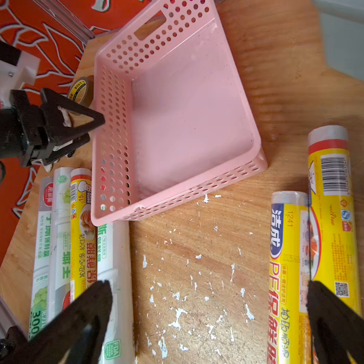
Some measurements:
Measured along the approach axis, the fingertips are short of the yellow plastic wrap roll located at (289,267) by 0.08 metres.
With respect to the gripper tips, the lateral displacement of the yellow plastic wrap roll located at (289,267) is 0.08 metres right.
